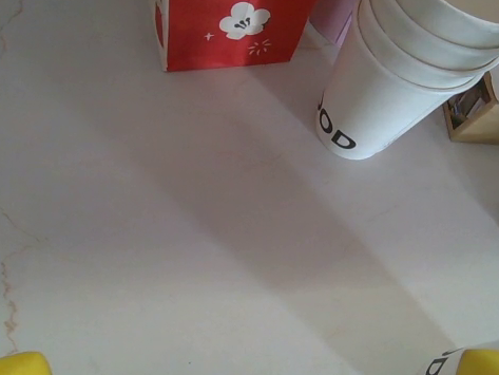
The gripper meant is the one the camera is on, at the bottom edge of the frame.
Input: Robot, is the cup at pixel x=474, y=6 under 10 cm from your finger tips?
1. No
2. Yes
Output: 1
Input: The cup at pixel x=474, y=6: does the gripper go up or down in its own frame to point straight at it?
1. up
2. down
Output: 1
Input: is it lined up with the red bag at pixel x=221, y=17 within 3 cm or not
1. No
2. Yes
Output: 1
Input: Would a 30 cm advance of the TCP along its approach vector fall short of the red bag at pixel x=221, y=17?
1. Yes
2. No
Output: 2
